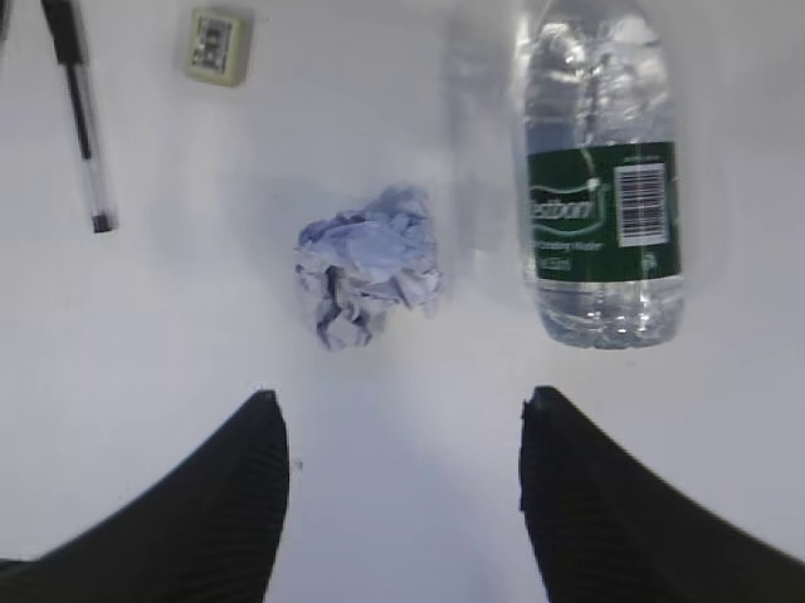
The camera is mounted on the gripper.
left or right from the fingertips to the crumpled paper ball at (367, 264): Left
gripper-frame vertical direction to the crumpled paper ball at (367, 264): Down
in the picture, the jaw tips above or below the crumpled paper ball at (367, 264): Below
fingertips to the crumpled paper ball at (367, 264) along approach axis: 119 mm
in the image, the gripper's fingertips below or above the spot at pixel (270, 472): Above
